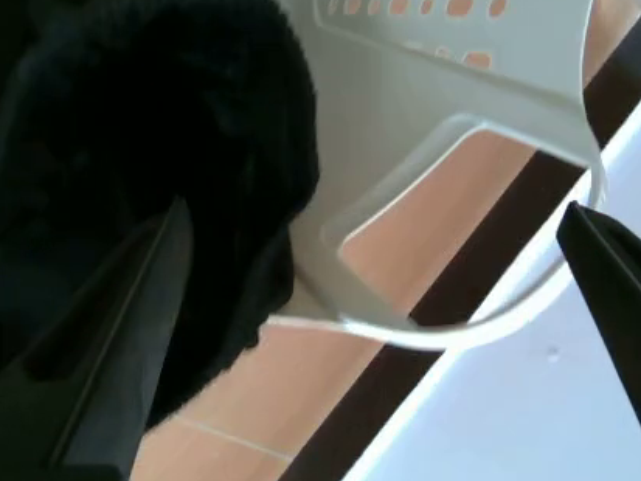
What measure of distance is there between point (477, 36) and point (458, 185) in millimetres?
376

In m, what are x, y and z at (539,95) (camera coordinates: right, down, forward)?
(0.119, -0.079, 0.268)

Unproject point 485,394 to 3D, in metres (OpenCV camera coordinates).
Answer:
(0.197, 0.183, 0.593)

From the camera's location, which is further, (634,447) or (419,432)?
(419,432)

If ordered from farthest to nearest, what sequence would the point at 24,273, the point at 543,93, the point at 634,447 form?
the point at 634,447 > the point at 543,93 > the point at 24,273

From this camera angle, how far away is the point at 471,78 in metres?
0.306

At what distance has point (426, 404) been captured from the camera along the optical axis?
2.121ft

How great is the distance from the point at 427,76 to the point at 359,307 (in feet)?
0.603

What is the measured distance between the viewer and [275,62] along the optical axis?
17.2 cm

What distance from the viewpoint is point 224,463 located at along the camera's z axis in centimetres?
70.4

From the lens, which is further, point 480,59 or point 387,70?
point 387,70

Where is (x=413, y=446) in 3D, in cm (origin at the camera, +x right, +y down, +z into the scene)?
(11.9, 25.7, 62.9)

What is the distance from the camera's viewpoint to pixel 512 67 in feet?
0.943

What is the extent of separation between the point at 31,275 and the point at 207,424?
0.542 metres

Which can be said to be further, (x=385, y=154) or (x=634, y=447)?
(x=634, y=447)

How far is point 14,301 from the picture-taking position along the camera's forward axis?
182 millimetres

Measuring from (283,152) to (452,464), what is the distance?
1.688 ft

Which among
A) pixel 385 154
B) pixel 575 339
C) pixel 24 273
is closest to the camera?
pixel 24 273

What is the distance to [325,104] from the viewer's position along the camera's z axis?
370 millimetres

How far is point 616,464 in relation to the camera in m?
0.455

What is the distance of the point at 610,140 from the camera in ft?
2.090

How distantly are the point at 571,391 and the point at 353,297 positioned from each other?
15.81 inches

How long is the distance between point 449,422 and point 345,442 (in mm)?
162
